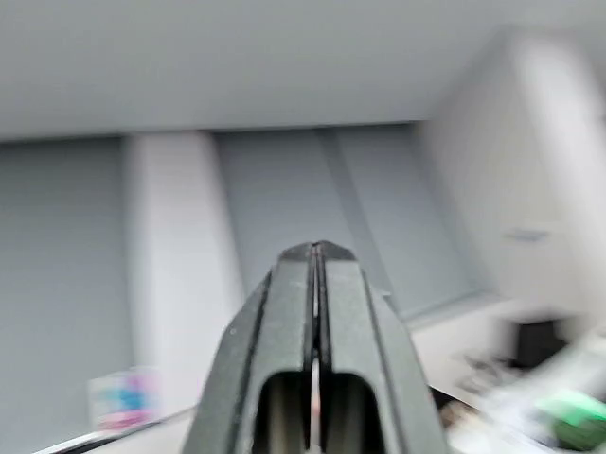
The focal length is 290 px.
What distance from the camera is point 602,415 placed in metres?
0.59

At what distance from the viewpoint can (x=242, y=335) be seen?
61mm

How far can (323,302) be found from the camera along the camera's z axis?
0.06 meters

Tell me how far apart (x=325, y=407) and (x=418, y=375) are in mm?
20

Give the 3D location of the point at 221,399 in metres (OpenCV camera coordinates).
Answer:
(-0.016, 0.030, 0.054)

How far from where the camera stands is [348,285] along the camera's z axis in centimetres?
6.8

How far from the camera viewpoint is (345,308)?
6.3cm

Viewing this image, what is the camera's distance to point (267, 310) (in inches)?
2.48

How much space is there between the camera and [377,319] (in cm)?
6.3

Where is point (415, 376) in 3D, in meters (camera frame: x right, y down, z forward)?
(0.021, 0.027, 0.057)

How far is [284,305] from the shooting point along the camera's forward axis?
6.4 cm

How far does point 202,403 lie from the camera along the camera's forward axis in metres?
0.06

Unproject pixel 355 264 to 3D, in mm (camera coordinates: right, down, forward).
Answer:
(12, 6, 73)
